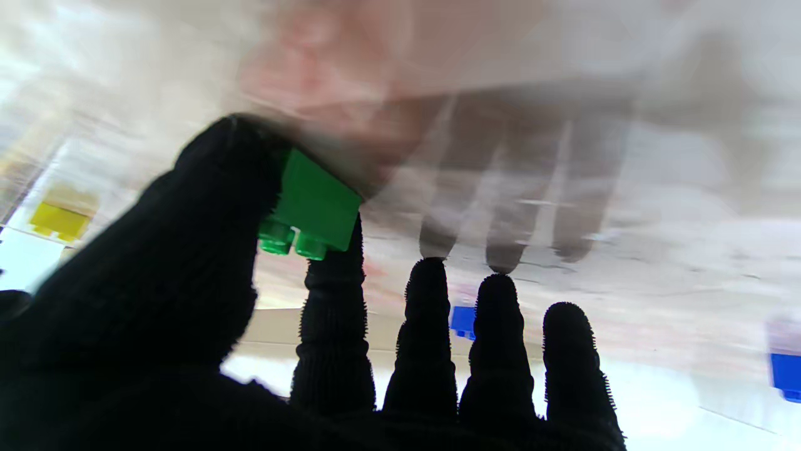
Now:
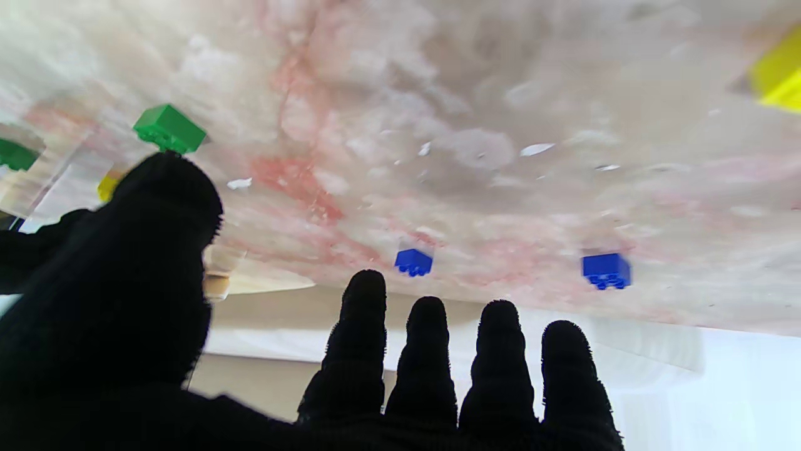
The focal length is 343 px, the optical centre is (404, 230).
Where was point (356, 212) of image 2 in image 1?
hidden
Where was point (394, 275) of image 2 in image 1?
hidden
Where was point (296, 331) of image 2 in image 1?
hidden
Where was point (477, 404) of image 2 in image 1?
on the gripper
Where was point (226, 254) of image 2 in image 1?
hidden
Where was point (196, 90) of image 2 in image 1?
[105, 93]
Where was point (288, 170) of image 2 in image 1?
hidden
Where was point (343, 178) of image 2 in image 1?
[413, 244]
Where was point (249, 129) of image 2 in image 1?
hidden
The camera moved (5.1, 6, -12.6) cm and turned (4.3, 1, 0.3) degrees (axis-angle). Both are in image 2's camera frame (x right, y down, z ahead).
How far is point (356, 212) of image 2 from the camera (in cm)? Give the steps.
Match in image 1: hidden, so can't triangulate
Estimated depth ≈ 33.2 cm
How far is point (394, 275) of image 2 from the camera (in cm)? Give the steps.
Match in image 1: hidden, so can't triangulate
Estimated depth ≈ 49.9 cm
